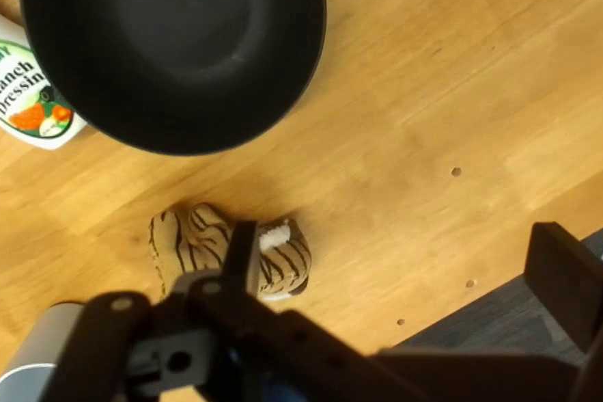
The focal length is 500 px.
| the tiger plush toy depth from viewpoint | 15 inches |
